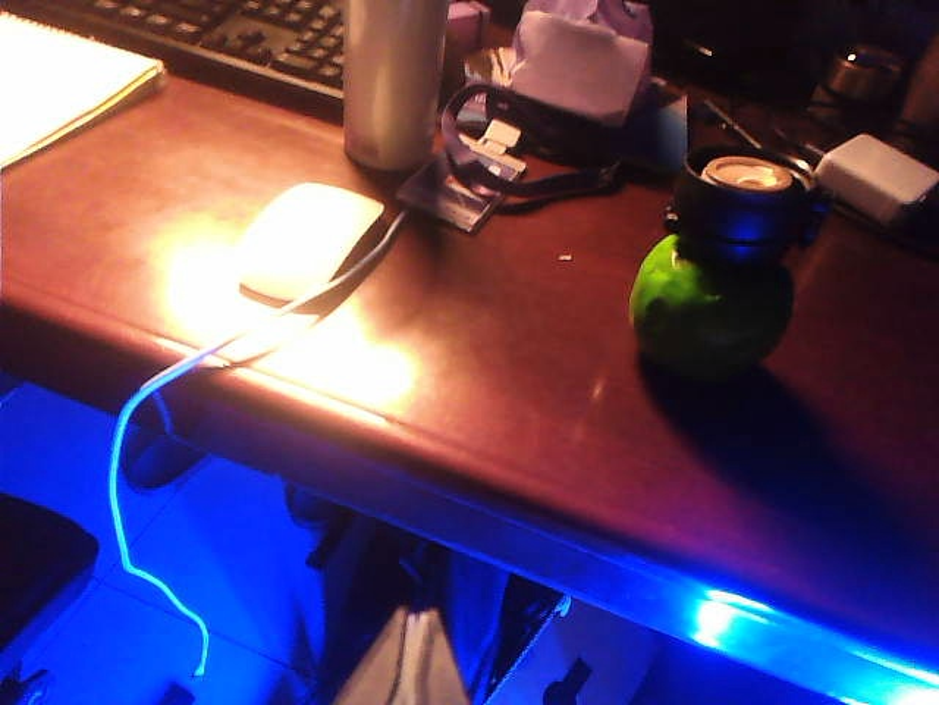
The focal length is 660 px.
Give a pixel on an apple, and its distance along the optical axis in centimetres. (712, 303), 32.4 cm
